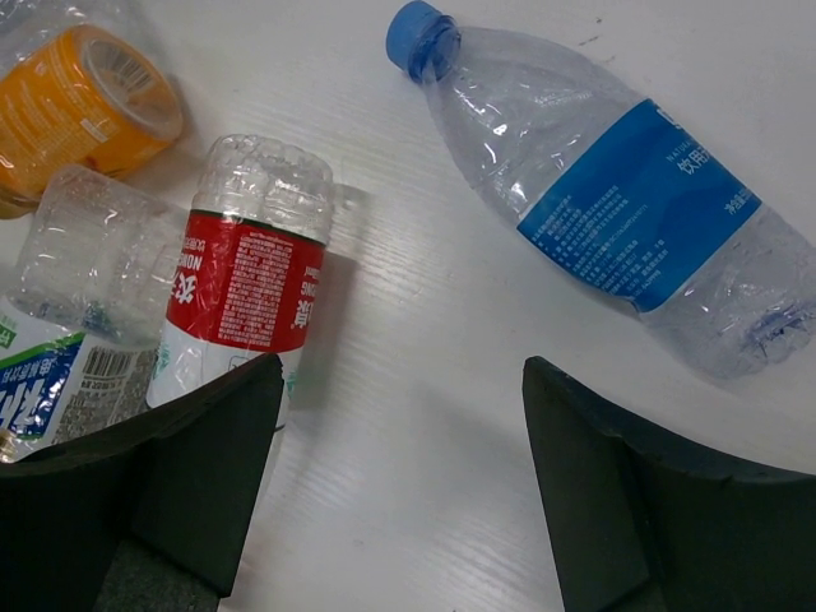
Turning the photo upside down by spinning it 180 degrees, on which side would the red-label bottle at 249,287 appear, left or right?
Right.

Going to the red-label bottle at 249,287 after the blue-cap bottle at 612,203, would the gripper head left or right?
Left.

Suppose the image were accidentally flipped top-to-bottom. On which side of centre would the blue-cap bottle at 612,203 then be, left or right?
Right.

